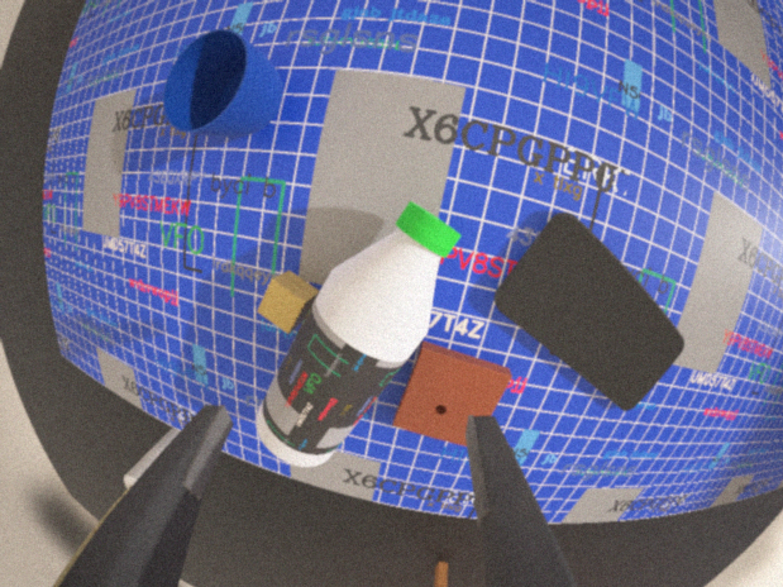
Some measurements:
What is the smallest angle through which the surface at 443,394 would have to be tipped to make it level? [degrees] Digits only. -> 0
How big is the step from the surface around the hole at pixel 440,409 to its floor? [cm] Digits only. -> 0.9
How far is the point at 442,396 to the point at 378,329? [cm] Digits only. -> 8.5
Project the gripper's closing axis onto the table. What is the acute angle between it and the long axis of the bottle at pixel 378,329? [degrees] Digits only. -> 56
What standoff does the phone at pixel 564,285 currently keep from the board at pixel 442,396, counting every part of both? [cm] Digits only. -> 2.7
